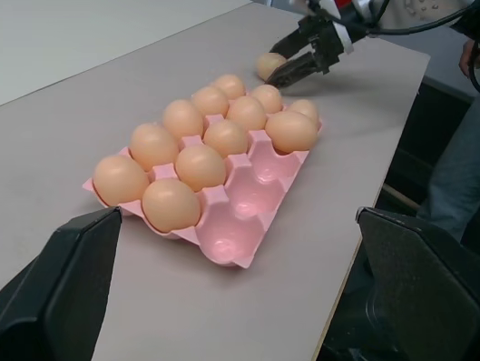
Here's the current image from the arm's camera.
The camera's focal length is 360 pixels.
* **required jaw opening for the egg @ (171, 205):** 38 mm
